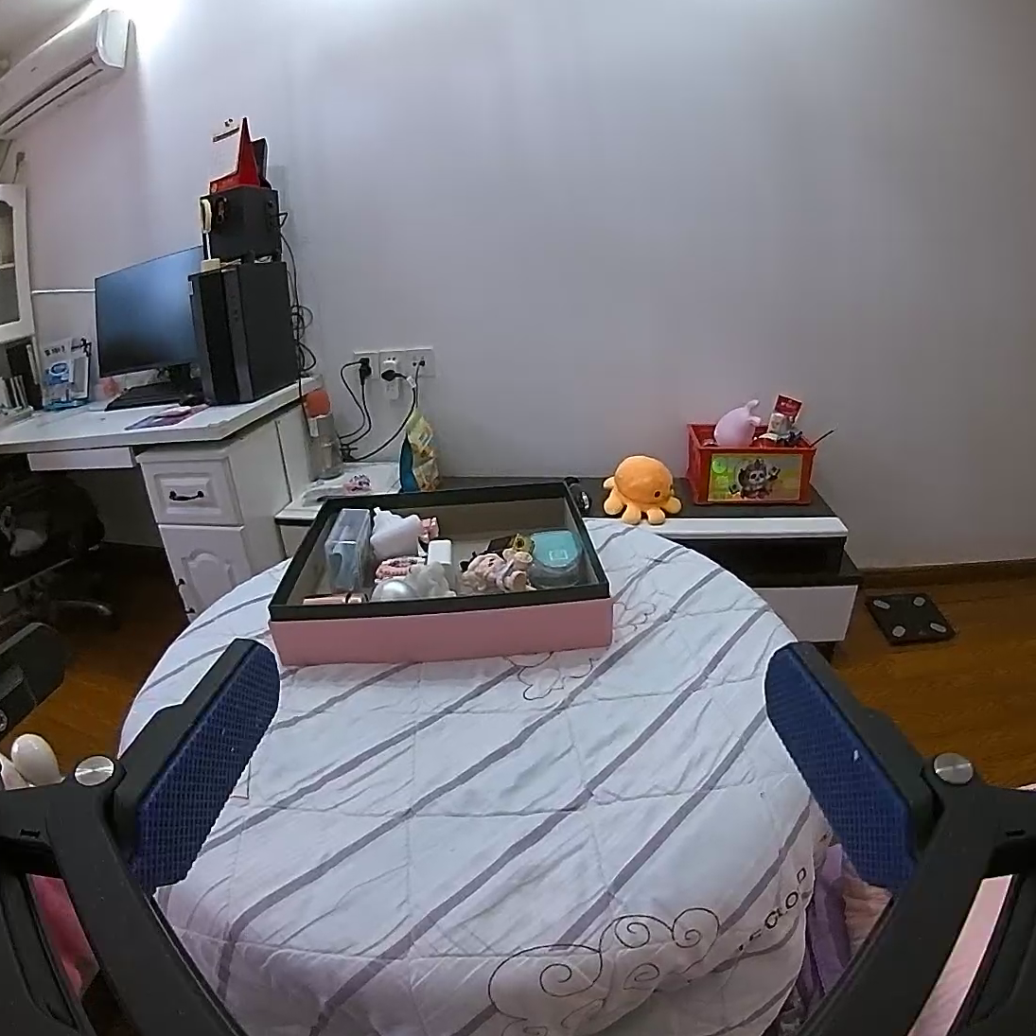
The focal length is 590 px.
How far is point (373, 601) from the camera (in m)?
0.493
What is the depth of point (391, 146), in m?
1.463
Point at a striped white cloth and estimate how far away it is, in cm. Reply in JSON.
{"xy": [526, 860], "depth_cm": 27.7}
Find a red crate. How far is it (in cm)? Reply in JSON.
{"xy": [778, 476], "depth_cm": 143.6}
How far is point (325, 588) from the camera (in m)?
0.563
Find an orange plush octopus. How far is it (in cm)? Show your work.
Location: (641, 484)
Edge pixels: (608, 489), (673, 489)
Apparent size = 673 − 608 = 65 px
Real size ≈ 16.2 cm
Distance = focal length × real size / apparent size = 590 × 16.2 / 65 = 147.0 cm
